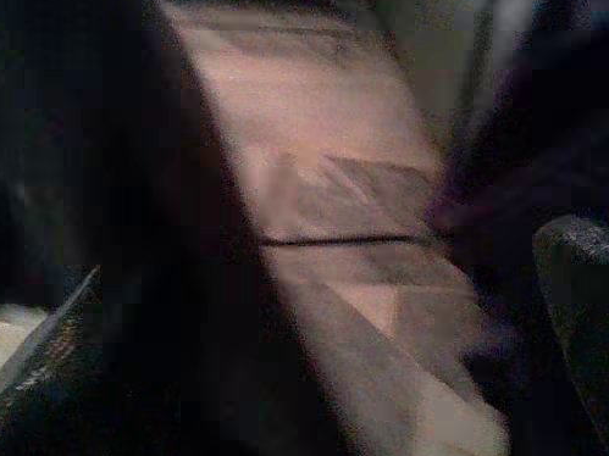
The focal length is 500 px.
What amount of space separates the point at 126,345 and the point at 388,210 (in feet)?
3.115

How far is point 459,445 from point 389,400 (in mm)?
131

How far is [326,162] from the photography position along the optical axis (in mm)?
1034

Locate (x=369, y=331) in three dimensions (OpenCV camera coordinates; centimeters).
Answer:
(11.3, 17.8, 86.3)

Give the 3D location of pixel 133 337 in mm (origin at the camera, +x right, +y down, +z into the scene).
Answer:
(-24, 15, 72)

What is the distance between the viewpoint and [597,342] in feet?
0.248

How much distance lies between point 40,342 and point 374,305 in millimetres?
845

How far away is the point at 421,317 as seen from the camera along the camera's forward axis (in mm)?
891

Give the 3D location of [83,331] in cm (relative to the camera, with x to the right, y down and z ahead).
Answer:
(-2.9, 1.3, 6.8)

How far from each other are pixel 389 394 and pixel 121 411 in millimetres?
809

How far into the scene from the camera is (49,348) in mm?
65

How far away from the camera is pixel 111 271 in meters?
0.084

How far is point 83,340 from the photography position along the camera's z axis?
66 mm

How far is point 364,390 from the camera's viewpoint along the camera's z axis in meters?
0.816

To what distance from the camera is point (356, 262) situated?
921mm

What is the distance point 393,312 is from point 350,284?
0.091m

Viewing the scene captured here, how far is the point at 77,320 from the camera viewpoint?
0.228 ft

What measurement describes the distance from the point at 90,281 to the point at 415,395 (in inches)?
32.32
